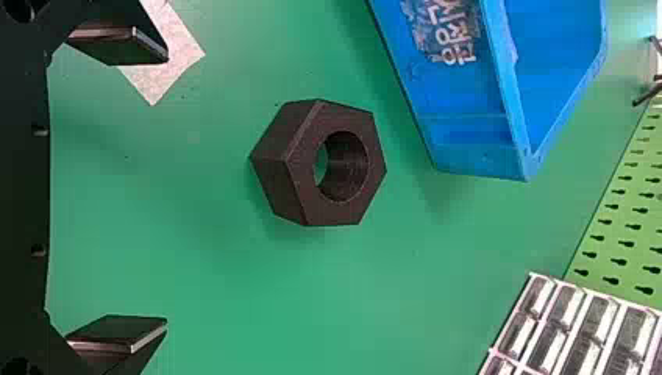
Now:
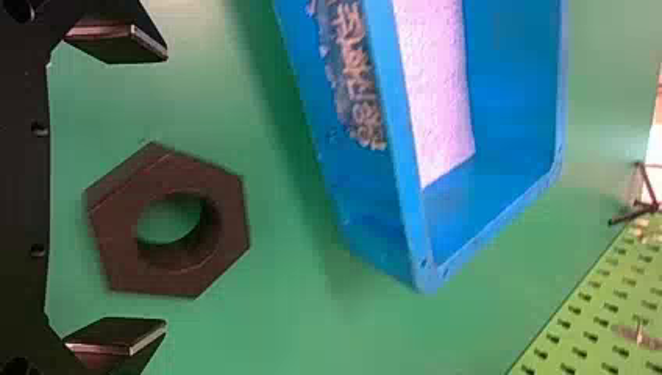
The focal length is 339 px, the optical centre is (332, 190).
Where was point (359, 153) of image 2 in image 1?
[444, 74]
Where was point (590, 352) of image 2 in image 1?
[643, 223]
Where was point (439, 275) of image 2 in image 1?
[535, 162]
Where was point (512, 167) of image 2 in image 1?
[561, 60]
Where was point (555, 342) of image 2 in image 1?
[608, 224]
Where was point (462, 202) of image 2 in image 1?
[528, 100]
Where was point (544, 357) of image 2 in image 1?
[601, 238]
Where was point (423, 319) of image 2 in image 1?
[500, 223]
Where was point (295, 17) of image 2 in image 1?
out of view
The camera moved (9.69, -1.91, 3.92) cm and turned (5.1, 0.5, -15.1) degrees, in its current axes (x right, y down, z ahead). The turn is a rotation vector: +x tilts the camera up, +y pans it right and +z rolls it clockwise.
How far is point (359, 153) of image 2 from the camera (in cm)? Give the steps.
Same point in image 1: (444, 74)
Lens distortion: small
With the camera's turn undone = (444, 74) rotated by (-5.1, -0.5, 15.1) degrees = (460, 138)
Shift in x = 460 − 359 = 101 px
Pixels from centre = 460 − 332 = 128 px
Depth = (focal length × move right − pixels from centre × move ahead) ÷ shift = (339 × 9.69 − 128 × 3.92) ÷ 101 = (3284.91 − 501.76) ÷ 101 = 2783.15 ÷ 101 = 27.6 cm
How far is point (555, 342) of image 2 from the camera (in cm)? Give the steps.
Same point in image 1: (608, 224)
Lens distortion: small
With the camera's turn undone = (608, 224) rotated by (-5.1, -0.5, 15.1) degrees = (587, 326)
Shift in x = 587 − 555 = 32 px
Pixels from centre = 587 − 332 = 255 px
Depth = (focal length × move right − pixels from centre × move ahead) ÷ shift = (339 × 9.69 − 255 × 3.92) ÷ 32 = (3284.91 − 999.6) ÷ 32 = 2285.31 ÷ 32 = 71.4 cm
